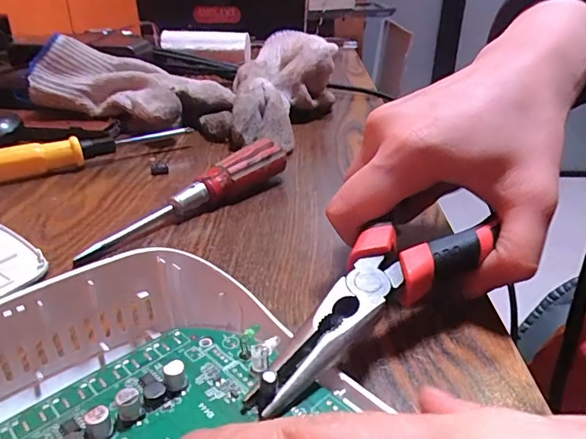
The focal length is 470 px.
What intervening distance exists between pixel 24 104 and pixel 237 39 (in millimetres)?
275

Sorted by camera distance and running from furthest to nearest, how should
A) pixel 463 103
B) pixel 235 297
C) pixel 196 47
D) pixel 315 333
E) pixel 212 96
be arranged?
1. pixel 196 47
2. pixel 212 96
3. pixel 463 103
4. pixel 235 297
5. pixel 315 333

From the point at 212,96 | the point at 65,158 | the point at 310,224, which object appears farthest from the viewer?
the point at 212,96

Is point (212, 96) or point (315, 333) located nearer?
point (315, 333)

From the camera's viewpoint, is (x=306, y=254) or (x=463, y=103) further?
(x=306, y=254)

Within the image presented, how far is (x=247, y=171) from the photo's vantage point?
28.2cm

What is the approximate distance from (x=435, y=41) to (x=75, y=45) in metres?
1.706

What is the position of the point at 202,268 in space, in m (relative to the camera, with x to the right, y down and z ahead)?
(-0.032, 0.018, 0.169)

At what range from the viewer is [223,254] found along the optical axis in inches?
9.09

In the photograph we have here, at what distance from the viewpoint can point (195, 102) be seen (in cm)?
38.8

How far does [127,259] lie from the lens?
157mm

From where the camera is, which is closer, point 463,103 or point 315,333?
point 315,333

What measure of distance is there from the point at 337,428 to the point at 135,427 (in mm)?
65

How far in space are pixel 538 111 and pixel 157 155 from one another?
255 millimetres

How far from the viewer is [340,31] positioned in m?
1.157

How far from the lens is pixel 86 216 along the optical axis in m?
0.262

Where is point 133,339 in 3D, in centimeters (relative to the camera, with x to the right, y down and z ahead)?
(-5.6, 4.2, 16.6)

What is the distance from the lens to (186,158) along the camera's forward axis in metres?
0.345

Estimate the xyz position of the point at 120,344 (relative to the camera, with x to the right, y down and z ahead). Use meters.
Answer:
(-0.060, 0.043, 0.163)

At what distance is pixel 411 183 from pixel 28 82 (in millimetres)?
336

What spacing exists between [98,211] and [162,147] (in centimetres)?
10.3

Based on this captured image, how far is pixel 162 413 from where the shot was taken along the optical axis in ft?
0.441

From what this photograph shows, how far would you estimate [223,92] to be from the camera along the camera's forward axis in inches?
15.59
